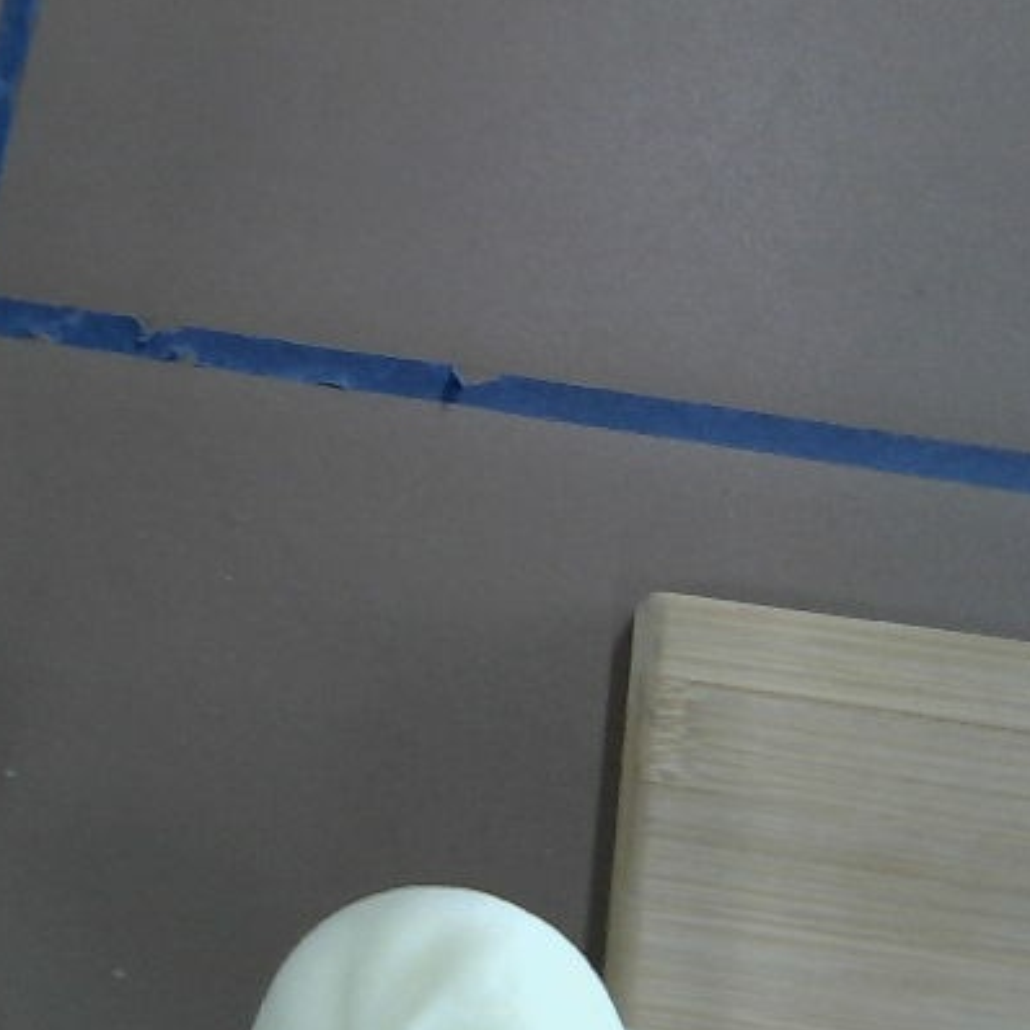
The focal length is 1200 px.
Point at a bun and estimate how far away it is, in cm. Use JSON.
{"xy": [417, 1008], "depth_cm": 17.5}
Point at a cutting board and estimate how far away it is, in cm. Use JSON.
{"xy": [909, 857], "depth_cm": 25.3}
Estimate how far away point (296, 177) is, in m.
0.308
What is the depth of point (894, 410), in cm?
29.2
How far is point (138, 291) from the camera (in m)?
0.302
